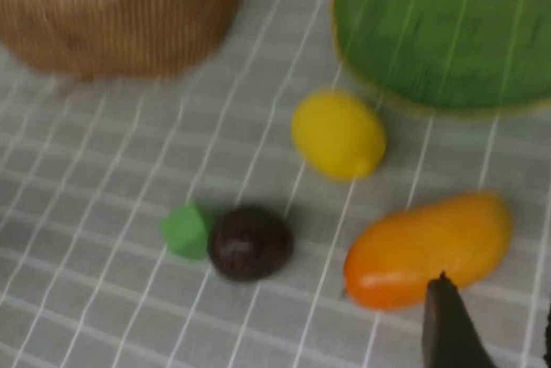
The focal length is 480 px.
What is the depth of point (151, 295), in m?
0.402
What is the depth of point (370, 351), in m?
0.334
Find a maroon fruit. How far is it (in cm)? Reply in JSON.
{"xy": [250, 241], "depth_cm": 33.3}
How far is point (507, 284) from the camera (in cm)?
32.6
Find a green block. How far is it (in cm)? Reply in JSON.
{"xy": [187, 223], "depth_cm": 38.0}
